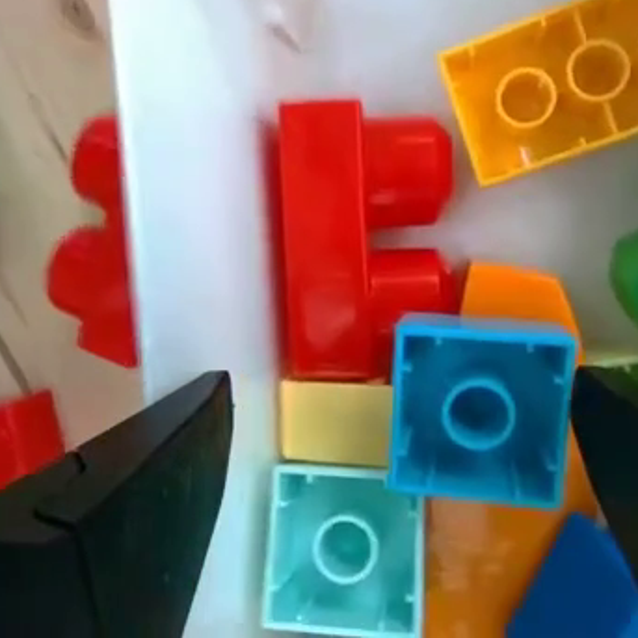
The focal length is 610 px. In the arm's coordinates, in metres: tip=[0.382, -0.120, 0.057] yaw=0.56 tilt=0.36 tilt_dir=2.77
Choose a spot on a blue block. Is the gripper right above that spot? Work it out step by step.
Blue block: at (480, 406)
Spot straight below the gripper: (423, 395)
Offset right in the picture ≈ 0.011 m
Offset up in the picture ≈ -0.001 m
Picture right, in the arm's axes = (cos(yaw), sin(yaw)) = (cos(0.56), sin(0.56)) = (0.847, 0.531)
Picture up, in the arm's axes = (-sin(yaw), cos(yaw)) = (-0.531, 0.847)
Move = offset right × picture right + offset up × picture up = 0.011 × (0.847, 0.531) + (-0.001) × (-0.531, 0.847) = (0.010, 0.005) m
Goal = tip + move = (0.382, -0.120) + (0.010, 0.005) = (0.392, -0.115) m
Distance to move = √(0.010² + 0.005²) = 0.011 m
Lined up (within 0.02 m)? 0.011 < 0.02, so yes
